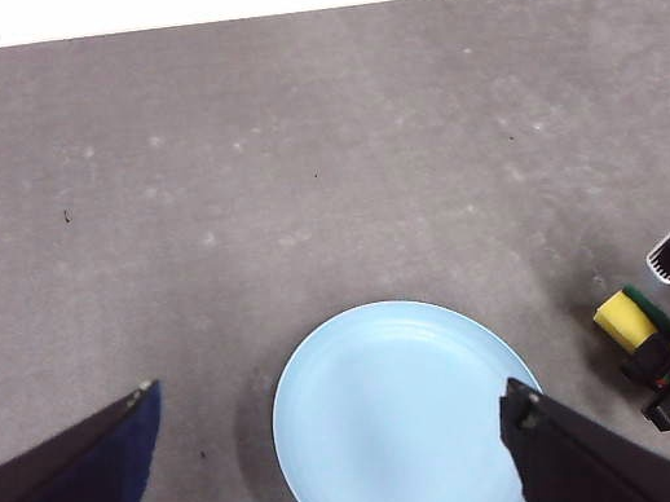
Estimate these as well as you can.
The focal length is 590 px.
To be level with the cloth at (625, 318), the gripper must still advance 31 centimeters.
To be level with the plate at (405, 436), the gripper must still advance 25 centimeters.
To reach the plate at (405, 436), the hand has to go right.
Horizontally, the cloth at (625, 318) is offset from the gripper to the right.
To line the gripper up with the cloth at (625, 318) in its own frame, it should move 23 centimeters right and 12 centimeters down.
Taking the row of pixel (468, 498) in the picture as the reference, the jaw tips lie above it.
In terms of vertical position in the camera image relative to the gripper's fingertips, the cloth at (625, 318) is further up.
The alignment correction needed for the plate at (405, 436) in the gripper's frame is 5 centimeters right and 19 centimeters down.
